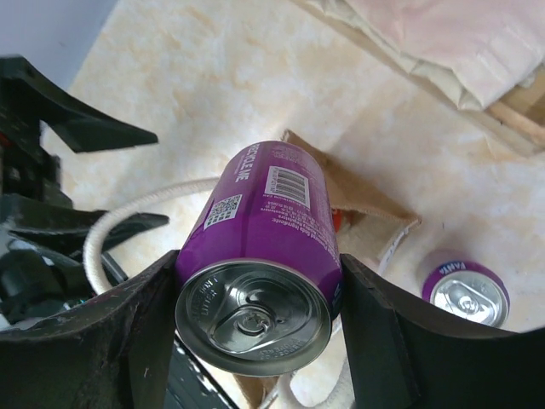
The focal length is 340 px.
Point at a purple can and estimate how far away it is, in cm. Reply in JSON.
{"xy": [258, 264], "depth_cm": 10.2}
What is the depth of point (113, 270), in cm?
53.0
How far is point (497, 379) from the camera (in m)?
0.047
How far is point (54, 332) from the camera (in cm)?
6.2
